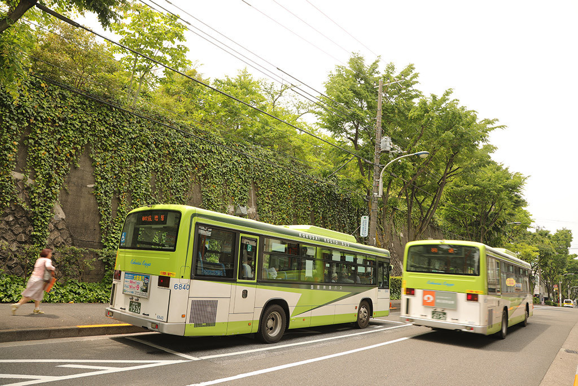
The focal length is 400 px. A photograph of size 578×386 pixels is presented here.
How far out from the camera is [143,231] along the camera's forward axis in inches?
332

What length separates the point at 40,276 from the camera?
9438mm

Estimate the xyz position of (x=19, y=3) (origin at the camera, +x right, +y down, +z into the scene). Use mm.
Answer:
(-5733, -4034, 8547)

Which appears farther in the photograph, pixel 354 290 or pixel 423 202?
pixel 423 202

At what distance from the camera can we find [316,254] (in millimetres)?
11000

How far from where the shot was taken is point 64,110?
12.9 m

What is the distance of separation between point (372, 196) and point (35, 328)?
48.2 ft

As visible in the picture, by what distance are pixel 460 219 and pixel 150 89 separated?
28.2m

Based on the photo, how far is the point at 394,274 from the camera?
33.1 meters

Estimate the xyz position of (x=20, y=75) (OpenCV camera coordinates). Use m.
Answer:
(-6.40, -2.80, 9.59)

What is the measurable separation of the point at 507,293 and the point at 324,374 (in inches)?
369

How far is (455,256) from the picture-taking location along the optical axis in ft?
37.1

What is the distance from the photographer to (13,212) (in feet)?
38.3

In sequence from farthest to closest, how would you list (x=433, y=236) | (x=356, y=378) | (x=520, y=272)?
(x=433, y=236)
(x=520, y=272)
(x=356, y=378)

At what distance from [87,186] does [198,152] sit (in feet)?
16.0

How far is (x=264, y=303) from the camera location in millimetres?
9148

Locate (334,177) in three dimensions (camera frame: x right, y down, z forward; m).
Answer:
(2.92, -1.02, 25.86)

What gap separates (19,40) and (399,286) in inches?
897

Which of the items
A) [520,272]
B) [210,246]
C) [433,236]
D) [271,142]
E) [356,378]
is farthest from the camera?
[433,236]

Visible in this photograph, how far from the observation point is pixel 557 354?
34.0 feet

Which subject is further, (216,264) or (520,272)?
(520,272)

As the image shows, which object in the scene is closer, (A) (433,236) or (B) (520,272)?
(B) (520,272)

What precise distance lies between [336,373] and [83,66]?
59.1 feet
